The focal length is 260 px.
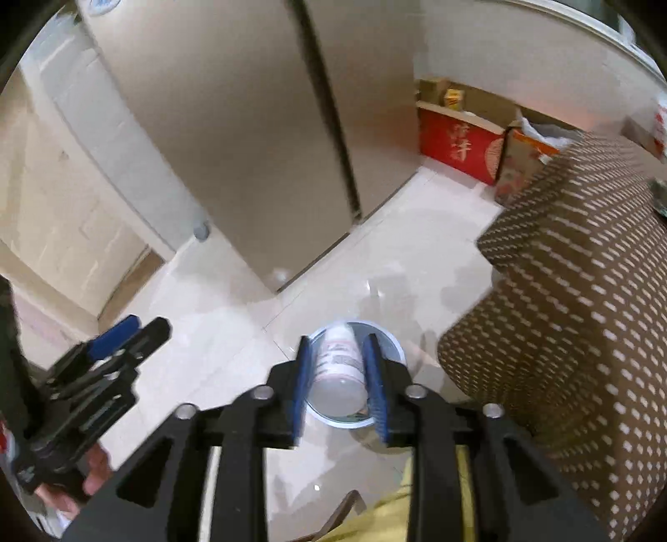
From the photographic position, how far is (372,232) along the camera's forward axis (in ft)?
3.349

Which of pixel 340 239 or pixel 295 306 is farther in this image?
pixel 340 239

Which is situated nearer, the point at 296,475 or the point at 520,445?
the point at 520,445

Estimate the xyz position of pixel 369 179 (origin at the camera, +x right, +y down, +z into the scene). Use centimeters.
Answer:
(12.9, -37.7, 91.4)

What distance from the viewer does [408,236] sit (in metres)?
0.977

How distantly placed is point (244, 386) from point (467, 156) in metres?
1.367

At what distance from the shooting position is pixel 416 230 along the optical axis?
0.984 meters

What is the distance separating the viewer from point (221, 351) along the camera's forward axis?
89.8 centimetres

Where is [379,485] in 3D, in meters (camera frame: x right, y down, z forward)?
(0.129, 0.602, 0.558)

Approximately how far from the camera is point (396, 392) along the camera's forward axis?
0.077 metres

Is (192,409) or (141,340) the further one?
(141,340)

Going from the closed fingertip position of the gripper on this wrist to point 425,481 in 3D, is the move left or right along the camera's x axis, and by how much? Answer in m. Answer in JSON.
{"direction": "right", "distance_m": 0.018}

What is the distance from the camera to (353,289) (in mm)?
913

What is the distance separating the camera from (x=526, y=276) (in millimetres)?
148

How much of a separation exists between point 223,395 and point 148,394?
469 millimetres

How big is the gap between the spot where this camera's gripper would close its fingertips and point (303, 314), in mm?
787

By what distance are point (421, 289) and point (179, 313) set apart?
1.063m

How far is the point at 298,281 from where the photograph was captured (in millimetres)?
978

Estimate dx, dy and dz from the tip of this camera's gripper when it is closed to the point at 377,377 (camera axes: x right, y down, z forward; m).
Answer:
(0.014, -0.002, -0.045)

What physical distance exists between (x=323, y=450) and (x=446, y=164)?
1.369m

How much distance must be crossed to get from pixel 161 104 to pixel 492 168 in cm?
123.9

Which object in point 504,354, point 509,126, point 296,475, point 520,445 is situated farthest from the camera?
point 509,126

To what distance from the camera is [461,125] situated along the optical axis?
889 millimetres

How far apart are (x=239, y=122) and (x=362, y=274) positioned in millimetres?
652

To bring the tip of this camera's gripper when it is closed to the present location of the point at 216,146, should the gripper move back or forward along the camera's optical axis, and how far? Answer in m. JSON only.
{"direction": "forward", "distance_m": 0.349}

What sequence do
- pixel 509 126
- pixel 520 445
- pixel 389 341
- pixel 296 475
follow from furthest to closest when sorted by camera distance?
pixel 509 126 → pixel 296 475 → pixel 389 341 → pixel 520 445

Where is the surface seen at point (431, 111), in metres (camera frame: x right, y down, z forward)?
(0.430, -0.750, 0.910)
